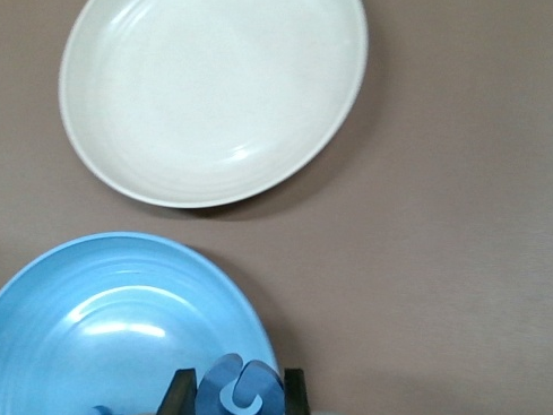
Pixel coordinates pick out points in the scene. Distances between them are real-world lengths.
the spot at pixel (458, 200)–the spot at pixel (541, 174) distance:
4 centimeters
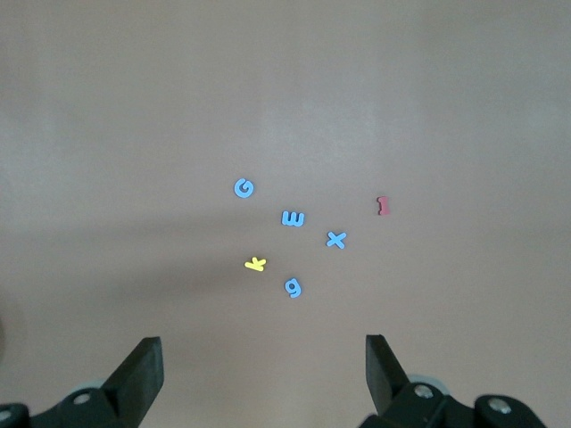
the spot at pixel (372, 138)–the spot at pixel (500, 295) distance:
38 centimeters
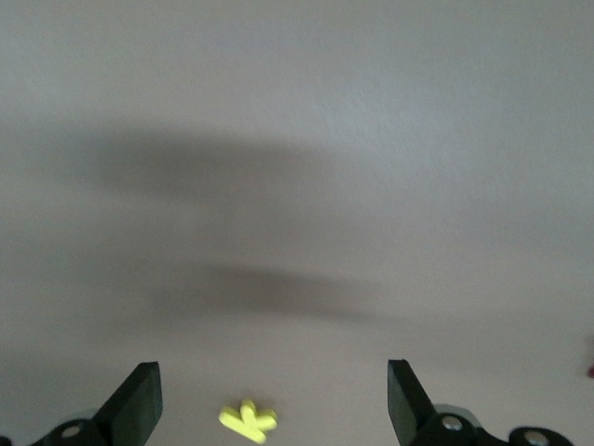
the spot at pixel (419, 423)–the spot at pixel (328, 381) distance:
16 centimeters
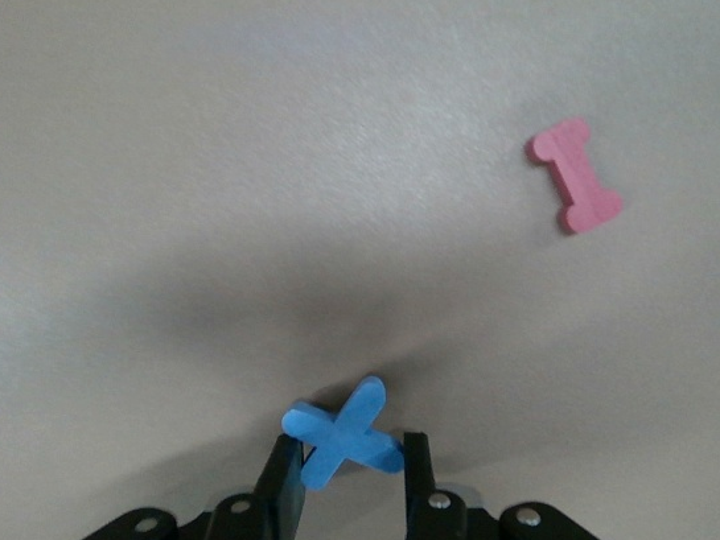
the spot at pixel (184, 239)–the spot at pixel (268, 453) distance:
7 centimeters
